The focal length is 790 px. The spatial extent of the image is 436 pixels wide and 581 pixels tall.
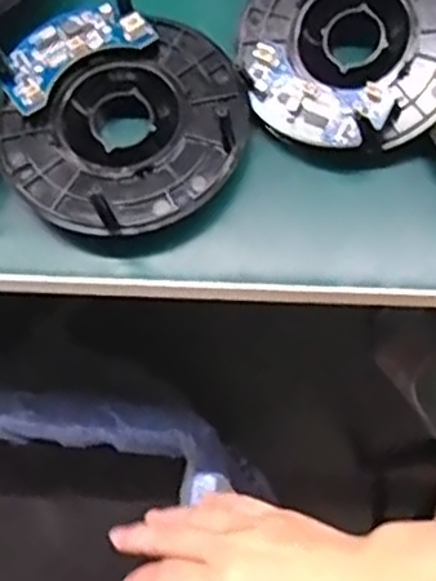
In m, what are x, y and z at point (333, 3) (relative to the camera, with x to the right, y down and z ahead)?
(0.051, -0.125, 0.342)

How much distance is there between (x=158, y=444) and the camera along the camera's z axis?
48.4 cm

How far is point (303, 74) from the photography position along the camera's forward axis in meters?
0.335

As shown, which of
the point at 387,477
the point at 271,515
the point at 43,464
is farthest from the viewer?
the point at 387,477

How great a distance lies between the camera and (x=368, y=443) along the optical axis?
103.1 cm

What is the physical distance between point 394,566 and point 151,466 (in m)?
0.204

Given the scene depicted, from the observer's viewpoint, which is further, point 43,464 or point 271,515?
point 43,464

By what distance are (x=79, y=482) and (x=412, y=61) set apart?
33.4 cm

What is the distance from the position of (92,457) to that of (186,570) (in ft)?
0.481

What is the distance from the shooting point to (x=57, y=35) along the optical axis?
0.341 m

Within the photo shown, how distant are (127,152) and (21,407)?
21.3 centimetres

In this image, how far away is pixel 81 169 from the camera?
0.328 meters

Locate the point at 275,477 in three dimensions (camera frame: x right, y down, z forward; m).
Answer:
(0.077, 0.247, 1.041)

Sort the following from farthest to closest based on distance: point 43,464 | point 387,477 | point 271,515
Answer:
point 387,477 → point 43,464 → point 271,515

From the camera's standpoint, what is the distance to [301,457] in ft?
3.415

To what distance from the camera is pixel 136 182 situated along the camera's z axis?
0.324 meters

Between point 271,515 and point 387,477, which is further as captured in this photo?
point 387,477

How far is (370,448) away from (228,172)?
2.542ft

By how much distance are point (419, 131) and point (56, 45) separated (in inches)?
6.11

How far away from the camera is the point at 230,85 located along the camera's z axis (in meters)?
0.333

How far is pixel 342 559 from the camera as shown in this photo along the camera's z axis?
0.362 metres

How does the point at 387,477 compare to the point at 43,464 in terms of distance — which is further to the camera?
the point at 387,477

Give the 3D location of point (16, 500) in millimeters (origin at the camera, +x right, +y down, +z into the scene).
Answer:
(-125, 131, 510)
